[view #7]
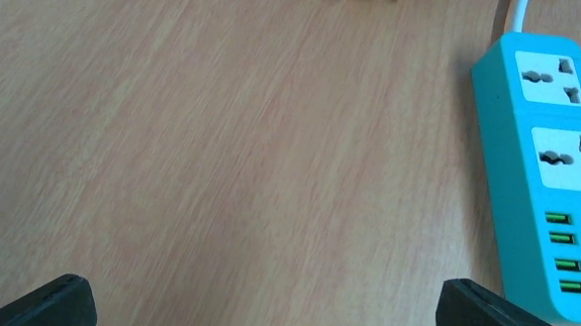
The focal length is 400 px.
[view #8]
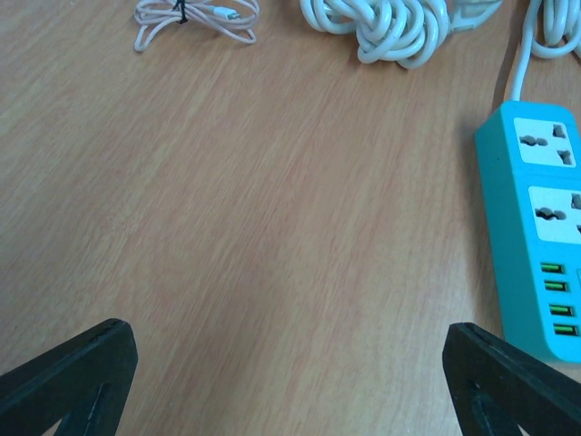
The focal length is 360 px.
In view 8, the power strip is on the right.
